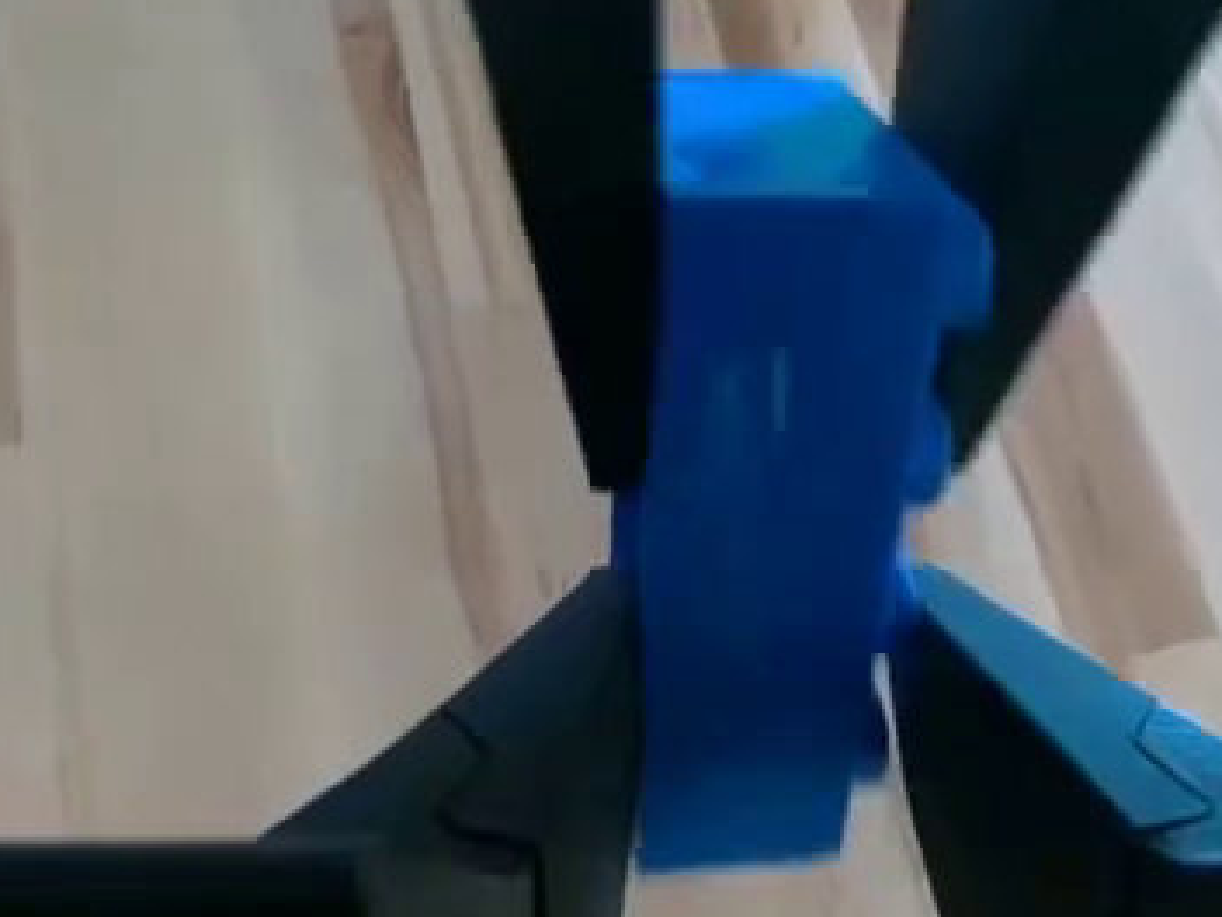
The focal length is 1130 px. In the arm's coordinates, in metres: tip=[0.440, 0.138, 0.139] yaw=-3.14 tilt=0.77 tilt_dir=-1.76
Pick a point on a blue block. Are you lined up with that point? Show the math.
Blue block: pixel (827, 248)
Spot straight below the gripper: (780, 613)
Gap right in the image: about -0.008 m (measured in the arm's xy plane; from this camera angle, the point appears right of the landing spot)
Gap up in the image: about 0.015 m
Image right, in the arm's axes = (cos(yaw), sin(yaw)) = (cos(-3.14), sin(-3.14)) = (-1.000, -0.002)
Image up, in the arm's axes = (-sin(yaw), cos(yaw)) = (0.002, -1.000)
Move = gap right * image right + gap up * image up = -0.008 * (-1.000, -0.002) + 0.015 * (0.002, -1.000) = (0.008, -0.015) m
Target = tip + move = (0.440, 0.138) + (0.008, -0.015) = (0.448, 0.123) m
Length of the move = sqrt(0.008^2 + (-0.015)^2) = 0.017 m
Lined up (within 0.02 m)? 0.017 < 0.02, so yes
